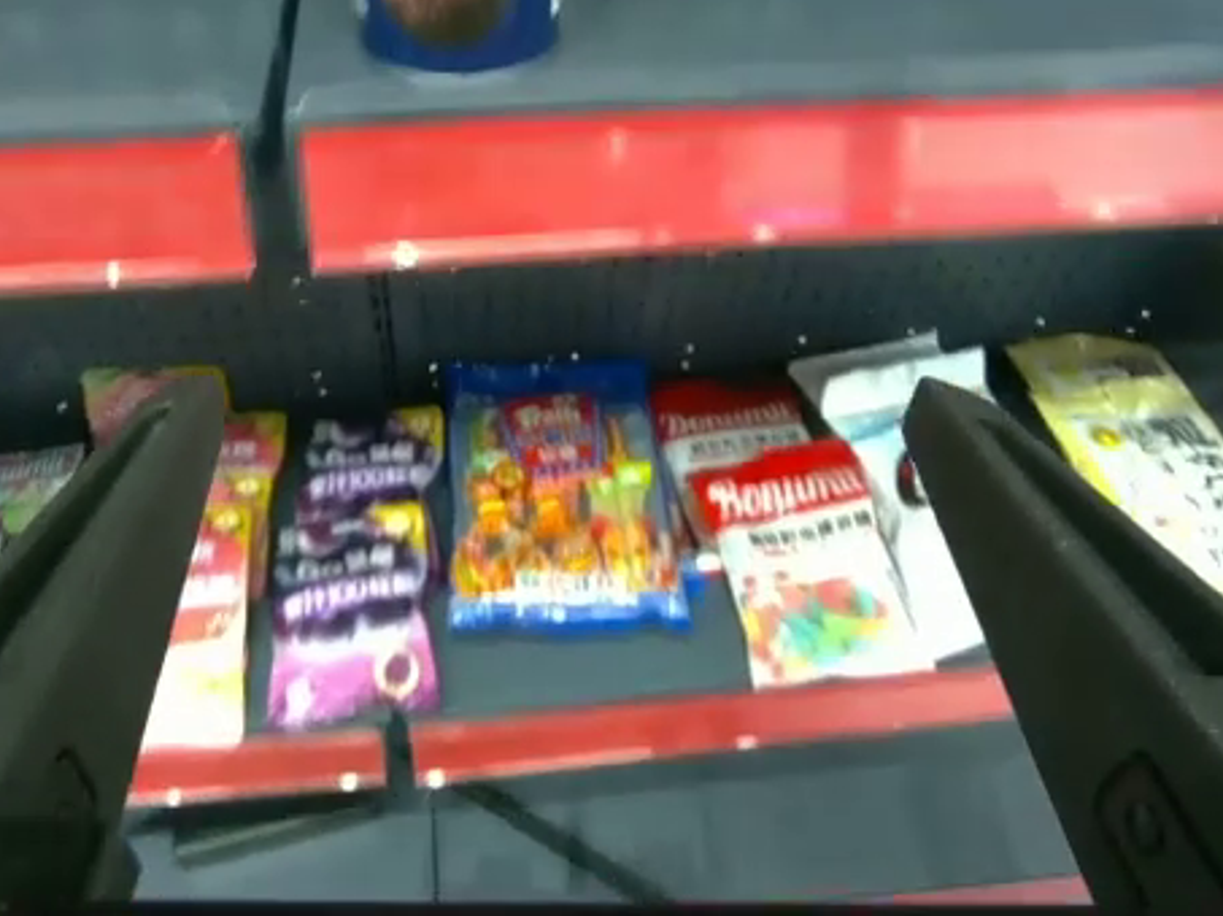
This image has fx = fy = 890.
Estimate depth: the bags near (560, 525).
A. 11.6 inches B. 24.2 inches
B.
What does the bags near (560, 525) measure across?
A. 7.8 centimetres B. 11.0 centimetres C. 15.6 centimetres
C.
